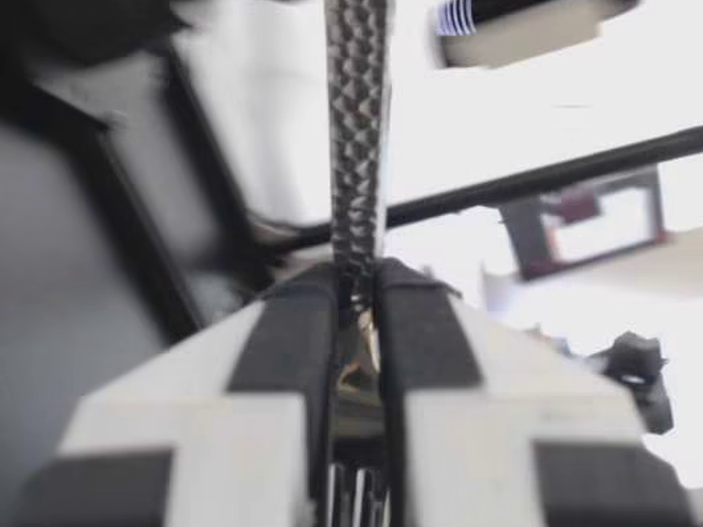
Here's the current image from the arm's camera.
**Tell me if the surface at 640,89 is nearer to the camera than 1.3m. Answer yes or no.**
yes

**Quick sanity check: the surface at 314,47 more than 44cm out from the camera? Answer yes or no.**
yes

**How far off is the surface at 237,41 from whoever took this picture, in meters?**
0.848m

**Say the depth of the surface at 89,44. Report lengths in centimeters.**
49.9cm

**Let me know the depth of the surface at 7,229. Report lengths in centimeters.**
45.6cm

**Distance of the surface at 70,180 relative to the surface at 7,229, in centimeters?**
7.5cm

